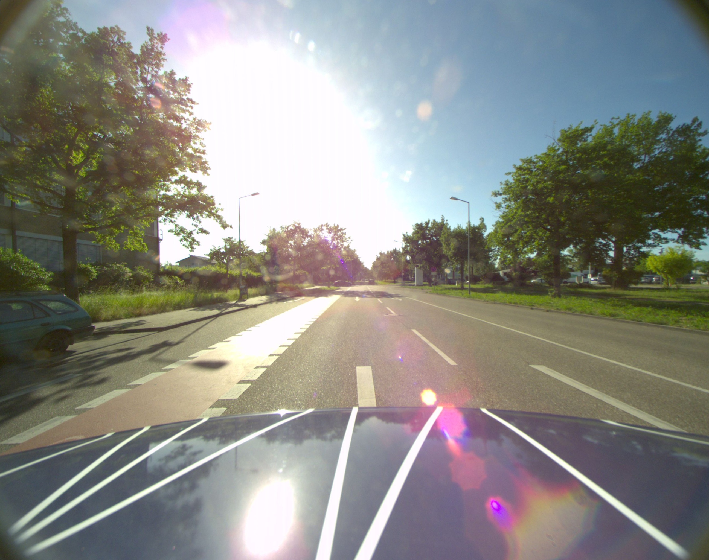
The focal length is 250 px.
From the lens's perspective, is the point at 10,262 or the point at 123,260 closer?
the point at 10,262

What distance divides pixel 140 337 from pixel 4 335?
10.7 ft

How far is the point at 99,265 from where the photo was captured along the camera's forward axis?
17114 millimetres

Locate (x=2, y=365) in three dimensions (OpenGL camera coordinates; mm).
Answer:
(-6783, -1591, -4771)

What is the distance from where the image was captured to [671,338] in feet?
23.7

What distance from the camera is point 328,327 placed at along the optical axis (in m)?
8.75

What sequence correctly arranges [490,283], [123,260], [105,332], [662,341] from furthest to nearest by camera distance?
[490,283] → [123,260] → [105,332] → [662,341]

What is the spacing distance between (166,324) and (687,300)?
26438mm

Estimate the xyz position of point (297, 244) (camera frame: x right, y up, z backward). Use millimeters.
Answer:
(-10423, 6777, -44677)

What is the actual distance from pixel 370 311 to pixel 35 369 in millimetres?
10450

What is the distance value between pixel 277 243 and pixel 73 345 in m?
29.4

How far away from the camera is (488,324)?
29.8 feet

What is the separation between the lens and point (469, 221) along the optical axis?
70.9 feet

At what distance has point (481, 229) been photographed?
25753 millimetres

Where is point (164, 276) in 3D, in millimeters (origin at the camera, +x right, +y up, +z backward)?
(-19293, 670, -25122)

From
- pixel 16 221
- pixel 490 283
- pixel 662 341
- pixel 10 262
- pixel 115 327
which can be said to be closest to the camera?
pixel 662 341

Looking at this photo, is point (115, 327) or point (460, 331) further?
point (115, 327)

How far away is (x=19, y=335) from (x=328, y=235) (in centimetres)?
3477

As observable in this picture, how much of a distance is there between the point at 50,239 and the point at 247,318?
1643 centimetres

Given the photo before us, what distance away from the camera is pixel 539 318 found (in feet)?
35.3

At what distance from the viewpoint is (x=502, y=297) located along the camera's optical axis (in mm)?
18522

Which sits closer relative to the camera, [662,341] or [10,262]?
[662,341]

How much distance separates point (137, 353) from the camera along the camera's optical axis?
6.29 m
